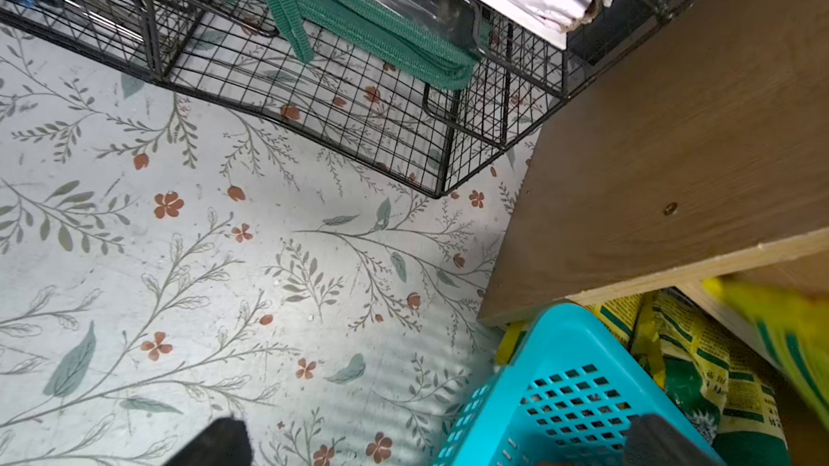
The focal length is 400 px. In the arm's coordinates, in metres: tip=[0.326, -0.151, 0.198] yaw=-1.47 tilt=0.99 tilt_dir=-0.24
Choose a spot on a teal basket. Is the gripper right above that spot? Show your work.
Teal basket: pixel (554, 408)
Going straight down, the gripper lands at: (294, 421)
Gap right in the image ≈ 0.170 m
Gap up in the image ≈ 0.006 m
Image right, in the arm's axes = (cos(yaw), sin(yaw)) = (cos(-1.47), sin(-1.47)) = (0.101, -0.995)
Image up, in the arm's axes = (-sin(yaw), cos(yaw)) = (0.995, 0.101)
Move = gap right × image right + gap up × image up = 0.170 × (0.101, -0.995) + 0.006 × (0.995, 0.101) = (0.023, -0.169) m
Goal = tip + move = (0.326, -0.151) + (0.023, -0.169) = (0.349, -0.320) m
Length of the move = √(0.023² + (-0.169)²) = 0.171 m
Lined up (within 0.02 m)? 0.171 ≥ 0.02, so no
